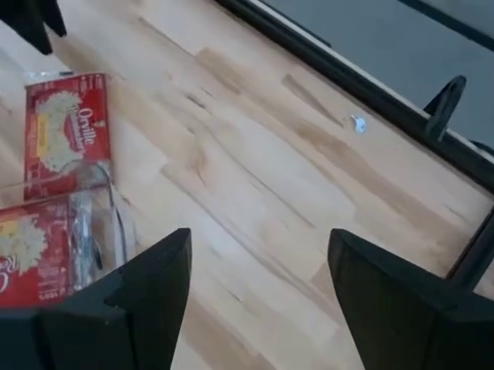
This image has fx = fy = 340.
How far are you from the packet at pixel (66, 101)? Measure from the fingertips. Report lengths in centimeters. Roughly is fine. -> 42
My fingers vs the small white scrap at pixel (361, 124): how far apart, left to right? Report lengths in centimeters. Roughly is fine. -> right by 15
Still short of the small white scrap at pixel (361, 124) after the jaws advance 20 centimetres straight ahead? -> yep
